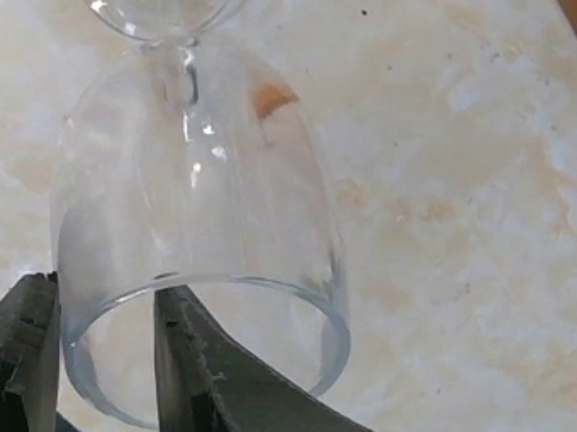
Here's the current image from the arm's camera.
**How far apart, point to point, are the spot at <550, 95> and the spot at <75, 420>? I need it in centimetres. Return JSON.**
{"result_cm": 27.2}

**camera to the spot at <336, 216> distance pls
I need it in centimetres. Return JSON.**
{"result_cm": 35.1}

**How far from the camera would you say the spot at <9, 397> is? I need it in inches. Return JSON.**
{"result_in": 3.3}

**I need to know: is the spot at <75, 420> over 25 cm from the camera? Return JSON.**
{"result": true}

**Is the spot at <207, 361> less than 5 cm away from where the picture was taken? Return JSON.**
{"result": false}

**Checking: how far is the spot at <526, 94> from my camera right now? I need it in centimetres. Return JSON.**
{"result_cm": 34.7}

